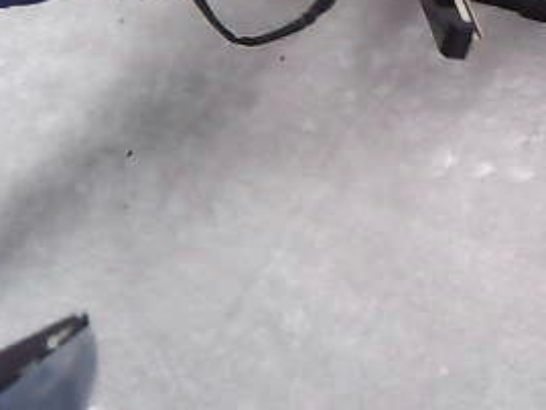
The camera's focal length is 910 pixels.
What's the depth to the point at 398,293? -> 52.3 cm
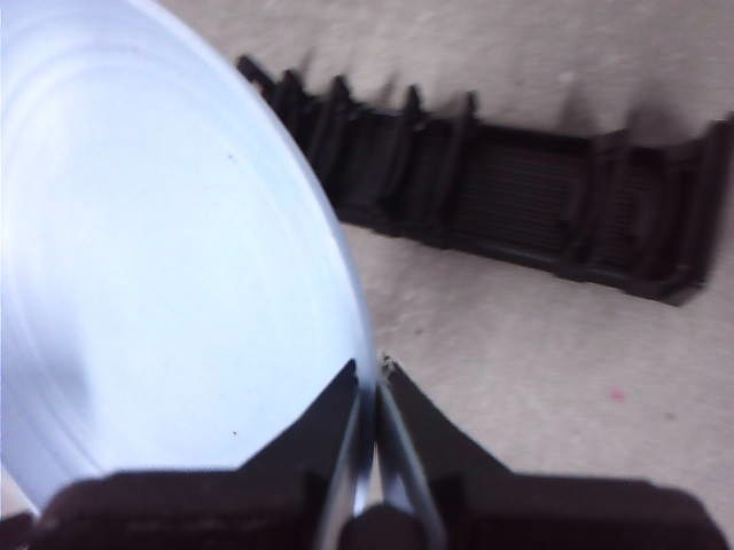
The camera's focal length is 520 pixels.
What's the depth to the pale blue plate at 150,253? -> 17.0 cm
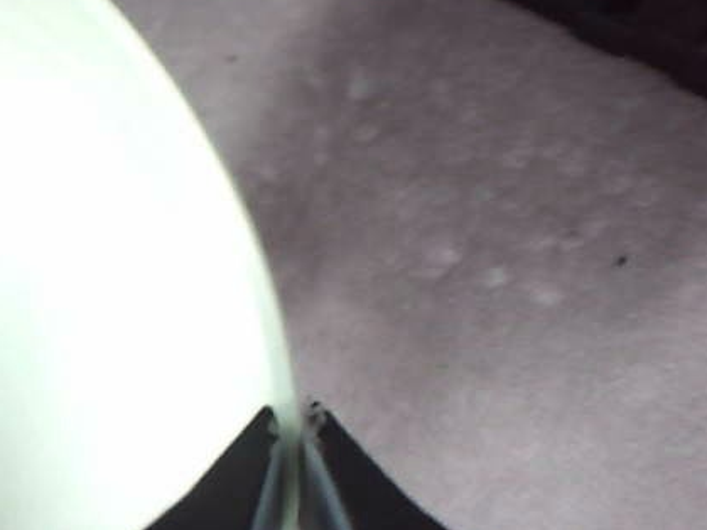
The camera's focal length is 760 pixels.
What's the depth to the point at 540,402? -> 36.1 cm
